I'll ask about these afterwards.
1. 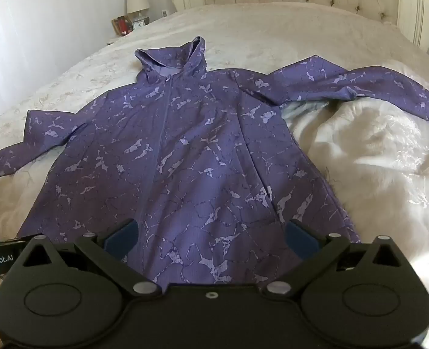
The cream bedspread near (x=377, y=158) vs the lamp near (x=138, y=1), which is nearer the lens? cream bedspread
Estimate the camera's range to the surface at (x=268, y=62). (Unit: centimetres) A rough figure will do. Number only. 53
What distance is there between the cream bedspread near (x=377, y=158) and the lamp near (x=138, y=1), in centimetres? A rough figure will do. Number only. 194
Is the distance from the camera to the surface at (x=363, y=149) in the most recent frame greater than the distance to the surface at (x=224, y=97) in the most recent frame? No.
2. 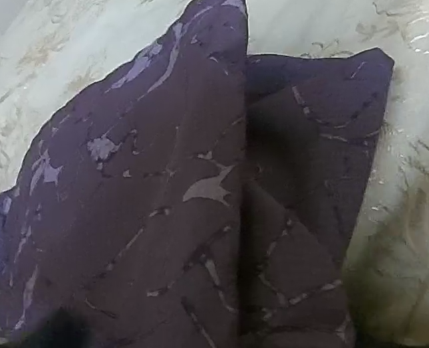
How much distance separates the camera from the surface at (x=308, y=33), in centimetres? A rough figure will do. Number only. 23
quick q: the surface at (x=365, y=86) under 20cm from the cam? Yes.
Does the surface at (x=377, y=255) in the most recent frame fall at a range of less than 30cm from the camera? Yes.
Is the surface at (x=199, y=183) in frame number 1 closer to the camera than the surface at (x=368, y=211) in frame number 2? No.
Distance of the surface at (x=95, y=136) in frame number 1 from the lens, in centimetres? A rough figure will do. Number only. 40
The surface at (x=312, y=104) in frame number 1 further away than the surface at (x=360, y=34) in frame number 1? No.
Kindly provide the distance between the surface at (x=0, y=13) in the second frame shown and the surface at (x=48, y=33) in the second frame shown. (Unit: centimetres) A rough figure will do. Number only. 111
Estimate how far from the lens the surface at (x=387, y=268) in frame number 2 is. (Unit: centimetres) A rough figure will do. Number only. 13
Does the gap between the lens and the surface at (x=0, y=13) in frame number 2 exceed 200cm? No.
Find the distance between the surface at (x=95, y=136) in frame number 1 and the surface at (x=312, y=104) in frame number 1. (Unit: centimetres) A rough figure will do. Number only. 41
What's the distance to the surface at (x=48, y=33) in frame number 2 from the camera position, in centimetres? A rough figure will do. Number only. 58
